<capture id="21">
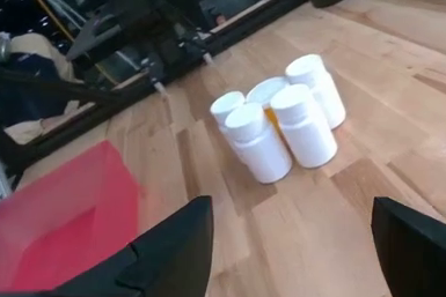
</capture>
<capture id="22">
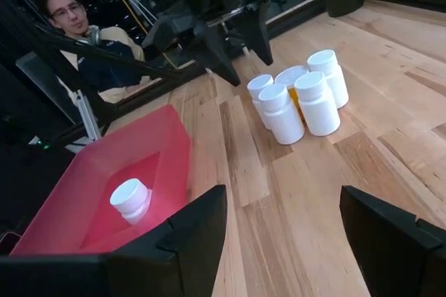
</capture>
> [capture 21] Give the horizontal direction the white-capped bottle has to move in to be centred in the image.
Left
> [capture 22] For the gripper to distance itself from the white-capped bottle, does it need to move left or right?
Left
